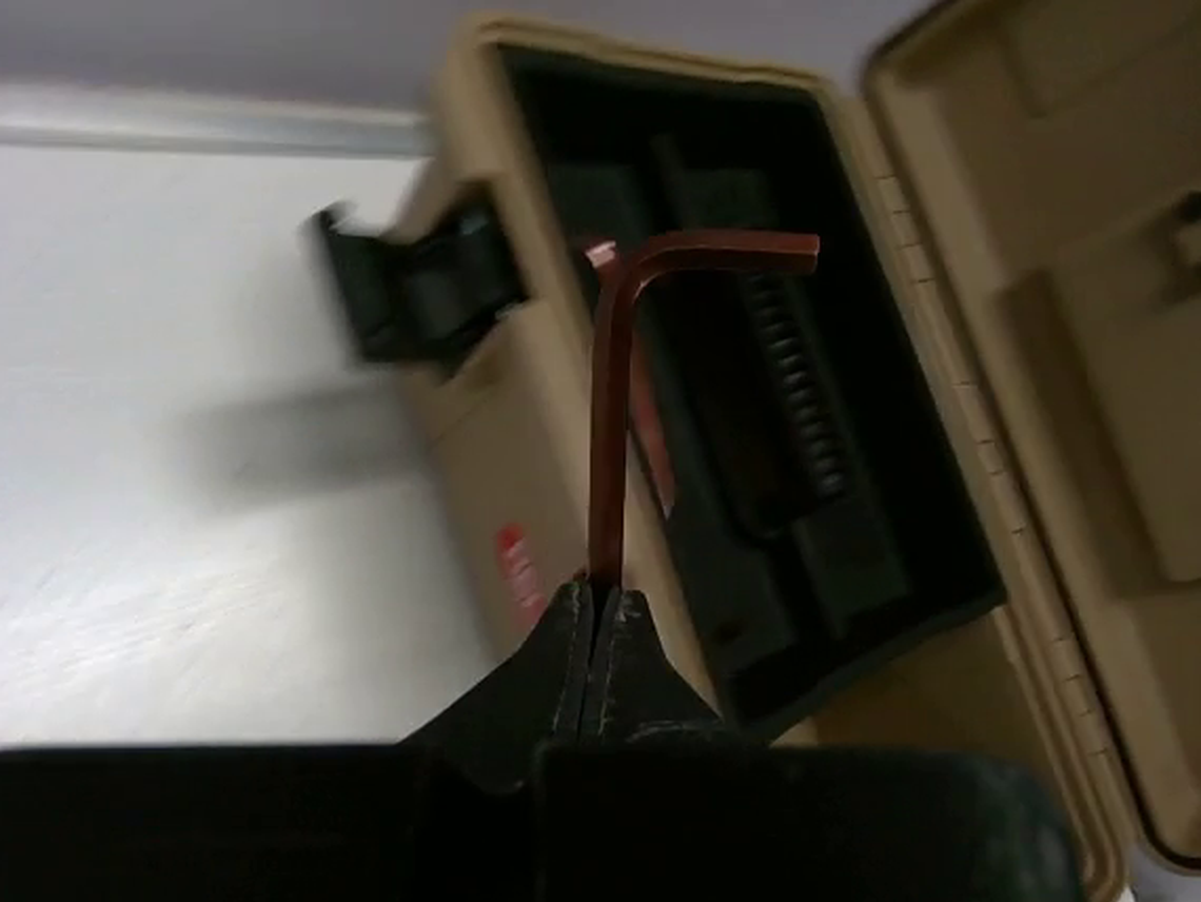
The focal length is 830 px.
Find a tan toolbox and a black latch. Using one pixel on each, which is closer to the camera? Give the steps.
Tan toolbox: pixel (1086, 178), depth ≈ 40.2 cm
Black latch: pixel (422, 300), depth ≈ 30.6 cm
Compare the depths: 30.6 < 40.2
Answer: black latch
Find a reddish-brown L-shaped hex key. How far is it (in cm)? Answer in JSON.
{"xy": [702, 247], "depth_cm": 12.8}
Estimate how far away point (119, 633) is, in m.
0.340
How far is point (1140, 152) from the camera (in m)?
0.382
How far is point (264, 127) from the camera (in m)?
0.432
